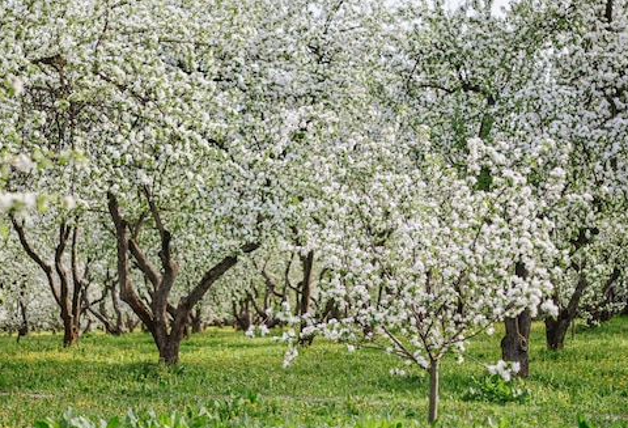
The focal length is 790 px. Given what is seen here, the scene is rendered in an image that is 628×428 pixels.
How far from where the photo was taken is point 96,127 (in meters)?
17.1

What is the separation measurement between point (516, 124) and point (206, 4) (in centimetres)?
898

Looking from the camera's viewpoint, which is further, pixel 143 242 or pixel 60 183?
pixel 143 242

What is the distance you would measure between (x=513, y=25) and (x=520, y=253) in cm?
1211

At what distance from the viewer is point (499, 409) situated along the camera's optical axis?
14827 millimetres

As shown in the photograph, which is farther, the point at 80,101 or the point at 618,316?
the point at 618,316

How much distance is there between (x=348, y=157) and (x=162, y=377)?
9.14 m

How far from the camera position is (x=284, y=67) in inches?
902

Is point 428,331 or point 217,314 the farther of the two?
point 217,314

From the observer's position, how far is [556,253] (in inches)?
455

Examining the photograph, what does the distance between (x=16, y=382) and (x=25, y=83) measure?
8.25 metres

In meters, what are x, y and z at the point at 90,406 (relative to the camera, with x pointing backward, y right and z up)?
(-14.38, -4.12, -3.56)

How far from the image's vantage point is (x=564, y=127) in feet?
61.8

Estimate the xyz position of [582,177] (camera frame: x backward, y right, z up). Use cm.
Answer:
(-1965, 658, 90)

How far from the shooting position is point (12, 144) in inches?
540

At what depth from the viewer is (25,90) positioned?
609 inches

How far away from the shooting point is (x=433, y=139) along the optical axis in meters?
21.9

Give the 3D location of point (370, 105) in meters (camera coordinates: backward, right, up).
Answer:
(-24.96, 1.79, 3.43)

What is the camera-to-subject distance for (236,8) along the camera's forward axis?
20328 mm

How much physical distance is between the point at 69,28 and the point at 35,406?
7.16 meters

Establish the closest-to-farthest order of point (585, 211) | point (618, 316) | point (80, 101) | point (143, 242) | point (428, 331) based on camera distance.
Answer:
point (428, 331)
point (80, 101)
point (585, 211)
point (143, 242)
point (618, 316)

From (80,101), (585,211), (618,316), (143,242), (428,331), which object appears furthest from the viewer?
(618,316)

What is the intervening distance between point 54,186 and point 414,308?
8755 mm
